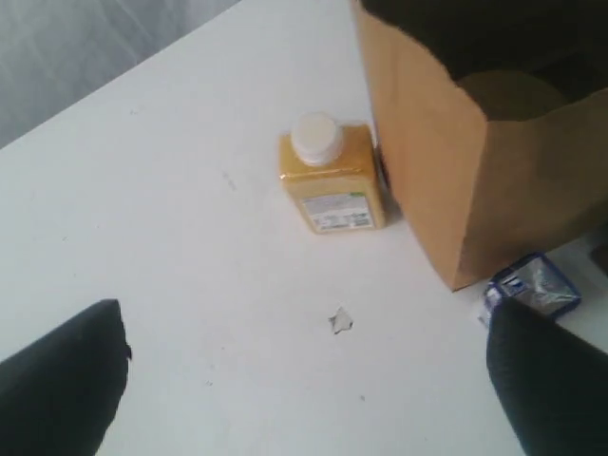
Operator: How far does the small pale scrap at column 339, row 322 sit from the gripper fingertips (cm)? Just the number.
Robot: 34.2
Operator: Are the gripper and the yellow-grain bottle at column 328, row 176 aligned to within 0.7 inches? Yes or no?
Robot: no
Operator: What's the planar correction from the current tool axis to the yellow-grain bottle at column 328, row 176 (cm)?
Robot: right: 1.9; down: 3.7
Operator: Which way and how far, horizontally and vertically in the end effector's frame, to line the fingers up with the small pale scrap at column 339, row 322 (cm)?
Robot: right: 3.4; down: 19.1
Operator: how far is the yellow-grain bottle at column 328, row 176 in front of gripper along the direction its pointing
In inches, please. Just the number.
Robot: 10.3
